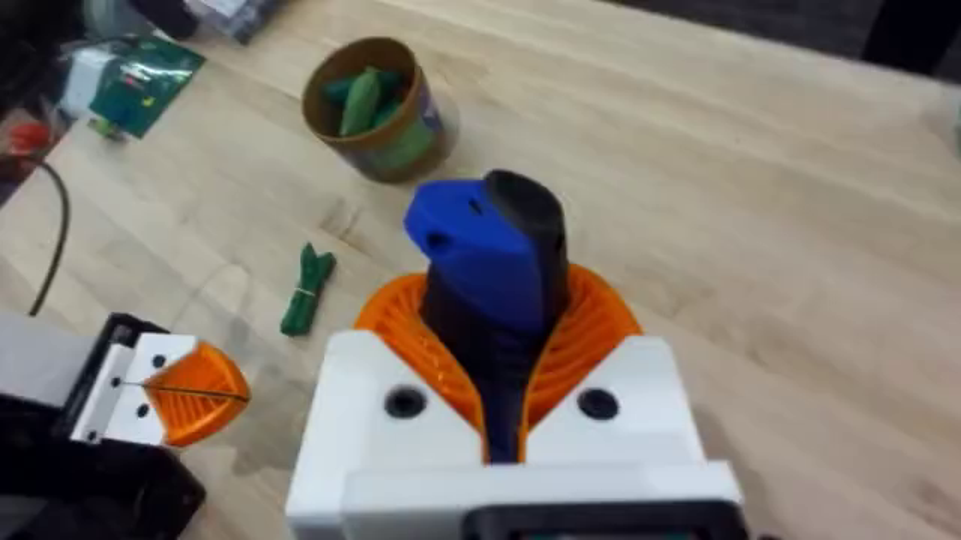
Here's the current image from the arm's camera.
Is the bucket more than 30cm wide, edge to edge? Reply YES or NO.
NO
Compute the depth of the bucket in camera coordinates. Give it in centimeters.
59.4cm from the camera.
